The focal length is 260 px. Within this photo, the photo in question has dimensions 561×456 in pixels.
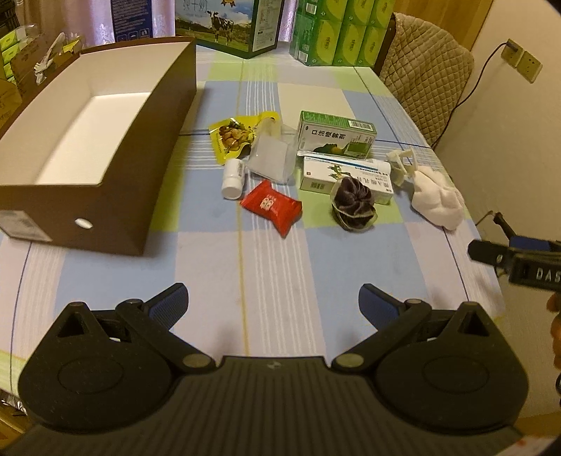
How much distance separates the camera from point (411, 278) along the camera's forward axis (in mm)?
291

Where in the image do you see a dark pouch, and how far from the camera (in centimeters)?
(352, 203), 29.5 centimeters

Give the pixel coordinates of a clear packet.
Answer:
[270,160]

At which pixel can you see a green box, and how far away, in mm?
(334, 135), 354 mm

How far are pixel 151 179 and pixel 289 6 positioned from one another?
62.4 cm

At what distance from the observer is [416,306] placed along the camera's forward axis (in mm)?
88

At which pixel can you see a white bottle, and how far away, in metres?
[234, 177], 0.303 metres

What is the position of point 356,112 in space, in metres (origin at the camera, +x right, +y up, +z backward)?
(0.160, 0.219, -0.472)

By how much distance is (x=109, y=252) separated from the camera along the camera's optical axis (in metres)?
0.24

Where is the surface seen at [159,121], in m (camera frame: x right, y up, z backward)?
(-0.134, 0.114, -0.263)

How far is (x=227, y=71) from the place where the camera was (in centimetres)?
49.1

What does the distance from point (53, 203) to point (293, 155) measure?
31.3 cm

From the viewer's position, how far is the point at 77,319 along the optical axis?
69 millimetres

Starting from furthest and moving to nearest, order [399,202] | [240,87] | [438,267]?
[240,87]
[399,202]
[438,267]

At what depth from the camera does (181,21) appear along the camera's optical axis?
1.710 ft

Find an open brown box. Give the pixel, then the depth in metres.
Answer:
(116, 196), 0.183 metres

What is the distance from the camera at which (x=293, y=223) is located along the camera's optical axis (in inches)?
12.18

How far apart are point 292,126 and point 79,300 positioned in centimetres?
39.5

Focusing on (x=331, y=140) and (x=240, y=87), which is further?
(x=240, y=87)

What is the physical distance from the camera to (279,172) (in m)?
0.35

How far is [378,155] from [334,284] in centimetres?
25.0

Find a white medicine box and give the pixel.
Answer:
[345,173]

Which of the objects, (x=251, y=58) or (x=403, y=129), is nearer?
(x=403, y=129)
